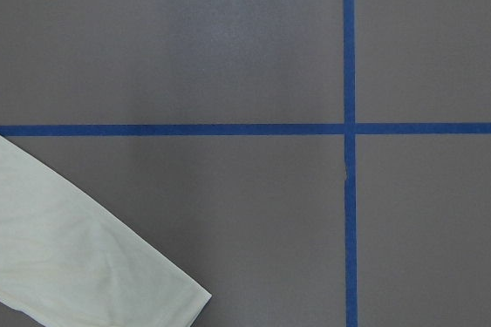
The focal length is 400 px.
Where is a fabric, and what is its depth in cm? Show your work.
Position in the image: (30, 239)
Edges: (7, 305), (82, 193)
Span in the image = √((82 − 7)² + (305 − 193)²) = 135 px
Real span ≈ 11.9 cm
Distance = focal length × real span / span in the image = 400 × 11.9 / 135 = 35.3 cm
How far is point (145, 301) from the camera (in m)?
0.353
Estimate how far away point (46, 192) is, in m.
0.360
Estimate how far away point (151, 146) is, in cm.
36.1
